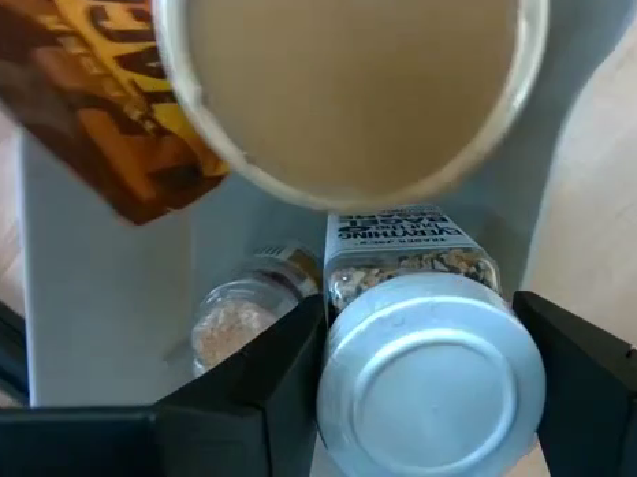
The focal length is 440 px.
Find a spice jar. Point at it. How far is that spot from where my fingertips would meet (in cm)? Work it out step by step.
Where the fingertips would meet: pixel (419, 312), depth ≈ 11.0 cm
Spice jar: pixel (275, 278), depth ≈ 15.2 cm
Ahead = object depth - fingertip depth = 15.2 - 11.0 = 4.2 cm
Right of the fingertips ≈ -4.6 cm
Down from the fingertips ≈ -0.4 cm
Total distance = √(ahead² + right² + down²) = √(4.2² + (-4.6)² + (-0.4)²) = 6.2 cm
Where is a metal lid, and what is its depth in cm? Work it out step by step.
Pixel: (431, 395)
Edges: (323, 374), (543, 374)
Apparent span = 543 - 323 = 220 px
Real span ≈ 4.0 cm
Distance from the camera = focal length × real span / apparent span = 440 × 4.0 / 220 = 8.0 cm
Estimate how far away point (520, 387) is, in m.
0.081
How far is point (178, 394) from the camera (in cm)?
6.3
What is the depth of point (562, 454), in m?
0.081
